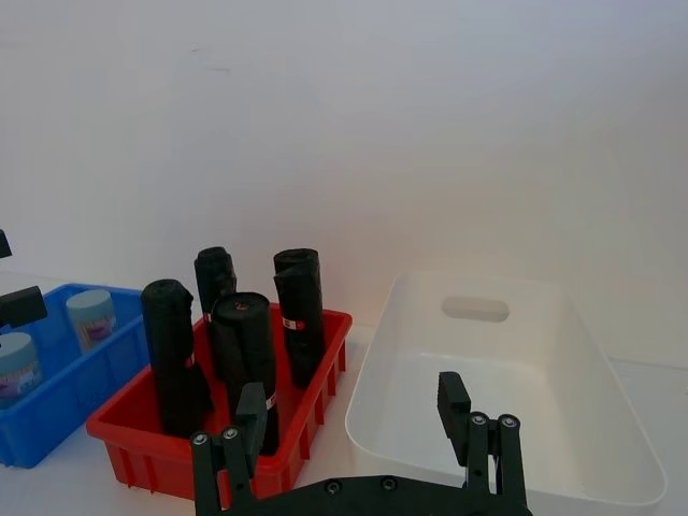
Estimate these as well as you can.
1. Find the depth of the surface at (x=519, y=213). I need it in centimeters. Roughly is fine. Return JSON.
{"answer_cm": 51}
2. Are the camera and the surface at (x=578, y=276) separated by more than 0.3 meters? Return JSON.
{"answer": true}
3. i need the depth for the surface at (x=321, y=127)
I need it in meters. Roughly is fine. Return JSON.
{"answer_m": 0.54}
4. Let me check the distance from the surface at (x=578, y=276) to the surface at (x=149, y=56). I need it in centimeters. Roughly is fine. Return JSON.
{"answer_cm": 63}
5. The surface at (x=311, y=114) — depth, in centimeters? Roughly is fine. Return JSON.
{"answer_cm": 54}
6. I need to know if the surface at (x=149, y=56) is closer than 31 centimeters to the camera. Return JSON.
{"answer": false}
